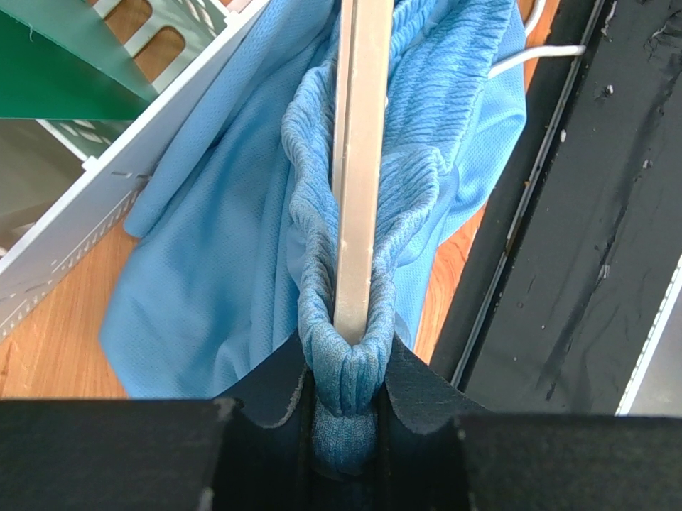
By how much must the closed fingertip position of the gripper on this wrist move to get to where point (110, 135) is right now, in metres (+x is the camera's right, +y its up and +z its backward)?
(-0.100, 0.071, -0.048)

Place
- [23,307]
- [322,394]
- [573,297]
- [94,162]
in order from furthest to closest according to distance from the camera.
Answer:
[573,297] → [23,307] → [94,162] → [322,394]

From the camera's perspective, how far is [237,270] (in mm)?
267

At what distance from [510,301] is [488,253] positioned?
0.122 feet

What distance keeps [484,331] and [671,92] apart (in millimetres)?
203

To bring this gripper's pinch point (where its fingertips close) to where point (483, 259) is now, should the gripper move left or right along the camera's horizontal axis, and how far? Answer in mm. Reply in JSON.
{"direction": "right", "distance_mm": 94}

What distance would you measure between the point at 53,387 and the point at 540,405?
0.320 meters

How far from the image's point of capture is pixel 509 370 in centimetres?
31.7

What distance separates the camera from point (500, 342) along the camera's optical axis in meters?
0.314

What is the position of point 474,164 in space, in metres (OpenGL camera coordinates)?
(0.083, 0.057, -0.286)

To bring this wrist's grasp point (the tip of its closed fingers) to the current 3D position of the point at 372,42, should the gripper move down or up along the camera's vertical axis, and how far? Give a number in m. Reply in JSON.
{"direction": "up", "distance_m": 0.060}

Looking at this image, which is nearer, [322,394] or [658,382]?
[322,394]

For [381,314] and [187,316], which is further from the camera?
[187,316]

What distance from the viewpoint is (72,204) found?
0.189m

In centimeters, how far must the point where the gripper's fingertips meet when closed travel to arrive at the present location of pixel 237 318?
13.8

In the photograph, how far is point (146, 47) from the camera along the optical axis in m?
0.260

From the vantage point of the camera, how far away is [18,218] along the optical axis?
0.195m

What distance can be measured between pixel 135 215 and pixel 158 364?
84 mm

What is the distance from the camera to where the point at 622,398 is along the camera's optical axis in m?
0.328

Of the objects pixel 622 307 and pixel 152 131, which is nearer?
pixel 152 131

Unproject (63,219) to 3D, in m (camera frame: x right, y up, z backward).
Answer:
(-0.116, 0.015, -0.194)

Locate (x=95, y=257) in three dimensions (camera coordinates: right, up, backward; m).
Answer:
(-0.145, -0.001, -0.274)

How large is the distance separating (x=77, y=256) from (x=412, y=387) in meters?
0.241

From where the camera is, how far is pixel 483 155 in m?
0.287

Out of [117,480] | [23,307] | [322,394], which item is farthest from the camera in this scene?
[23,307]

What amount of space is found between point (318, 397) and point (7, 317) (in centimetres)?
22.9

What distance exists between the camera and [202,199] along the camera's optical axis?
251 millimetres
